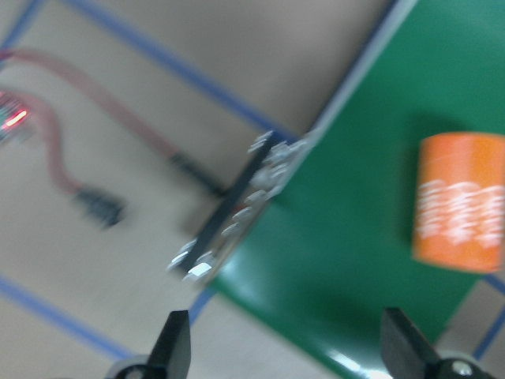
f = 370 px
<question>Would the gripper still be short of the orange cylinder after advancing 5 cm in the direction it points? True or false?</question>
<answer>True.</answer>
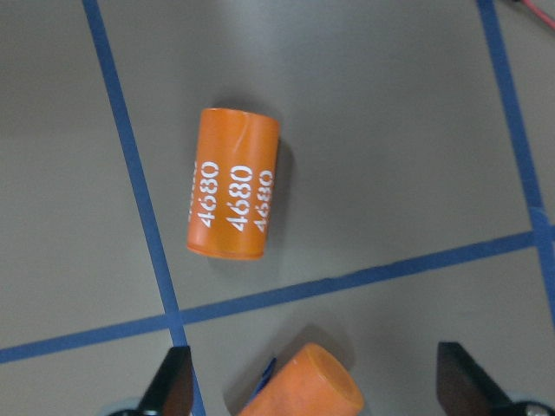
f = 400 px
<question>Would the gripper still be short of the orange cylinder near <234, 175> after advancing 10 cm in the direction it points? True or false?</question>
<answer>False.</answer>
